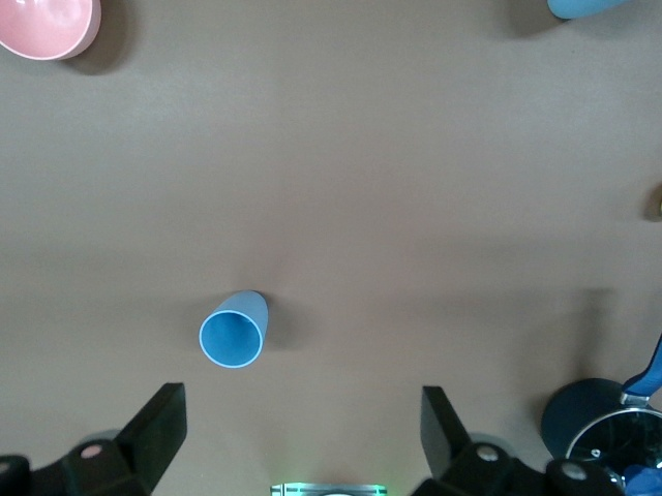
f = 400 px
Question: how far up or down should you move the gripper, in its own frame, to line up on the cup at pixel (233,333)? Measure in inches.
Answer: 4.1 inches down

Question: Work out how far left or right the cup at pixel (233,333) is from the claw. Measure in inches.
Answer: 5.0 inches left

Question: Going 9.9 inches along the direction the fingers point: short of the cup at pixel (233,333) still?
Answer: yes

